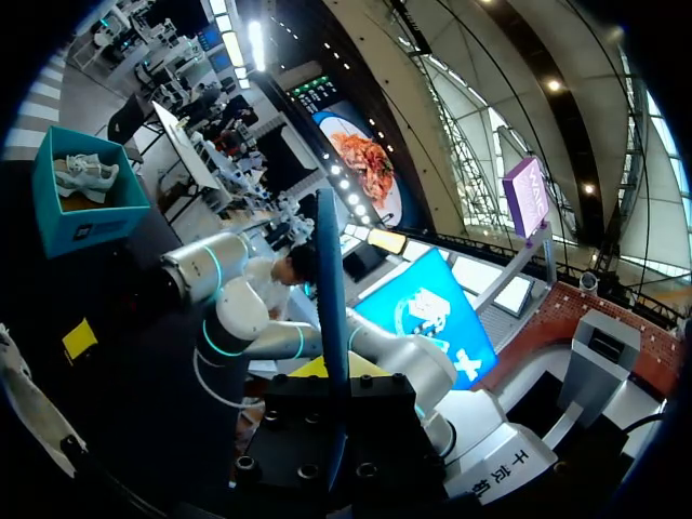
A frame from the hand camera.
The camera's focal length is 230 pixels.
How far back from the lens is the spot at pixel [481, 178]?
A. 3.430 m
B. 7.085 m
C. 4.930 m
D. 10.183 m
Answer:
C
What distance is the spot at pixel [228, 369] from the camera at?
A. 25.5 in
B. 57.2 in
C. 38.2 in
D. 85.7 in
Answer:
A
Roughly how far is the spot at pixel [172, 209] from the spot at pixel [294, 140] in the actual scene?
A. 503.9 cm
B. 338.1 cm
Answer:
A
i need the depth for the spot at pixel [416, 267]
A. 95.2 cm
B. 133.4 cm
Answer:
B
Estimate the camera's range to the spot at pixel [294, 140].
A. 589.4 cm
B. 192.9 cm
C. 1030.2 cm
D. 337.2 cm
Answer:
A
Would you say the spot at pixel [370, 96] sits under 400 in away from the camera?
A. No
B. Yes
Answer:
B
